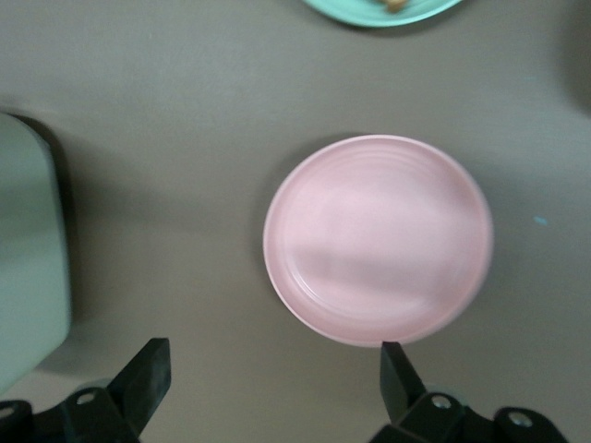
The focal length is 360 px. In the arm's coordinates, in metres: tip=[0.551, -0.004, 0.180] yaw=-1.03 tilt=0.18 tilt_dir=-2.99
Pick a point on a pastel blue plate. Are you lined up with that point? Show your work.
Pastel blue plate: at (411, 14)
Going straight down, the gripper lands at: (300, 242)
Offset right in the picture ≈ 0.090 m
Offset up in the picture ≈ 0.190 m
Picture right, in the arm's axes = (cos(yaw), sin(yaw)) = (cos(-1.03), sin(-1.03)) = (0.515, -0.857)
Picture up, in the arm's axes = (-sin(yaw), cos(yaw)) = (0.857, 0.515)
Move = offset right * picture right + offset up * picture up = 0.090 * (0.515, -0.857) + 0.190 * (0.857, 0.515) = (0.209, 0.021) m
Goal = tip + move = (0.551, -0.004) + (0.209, 0.021) = (0.760, 0.017) m
Length of the move = sqrt(0.209^2 + 0.021^2) = 0.210 m
Lined up (within 0.02 m)? 0.210 >= 0.02, so no
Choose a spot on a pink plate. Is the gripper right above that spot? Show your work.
Pink plate: at (379, 242)
Going straight down, the gripper lands at: (300, 242)
Offset right in the picture ≈ 0.074 m
Offset up in the picture ≈ 0.000 m
Picture right, in the arm's axes = (cos(yaw), sin(yaw)) = (cos(-1.03), sin(-1.03)) = (0.515, -0.857)
Picture up, in the arm's axes = (-sin(yaw), cos(yaw)) = (0.857, 0.515)
Move = offset right * picture right + offset up * picture up = 0.074 * (0.515, -0.857) + 0.000 * (0.857, 0.515) = (0.038, -0.063) m
Goal = tip + move = (0.551, -0.004) + (0.038, -0.063) = (0.589, -0.067) m
Length of the move = sqrt(0.038^2 + (-0.063)^2) = 0.074 m
Lined up (within 0.02 m)? 0.074 >= 0.02, so no
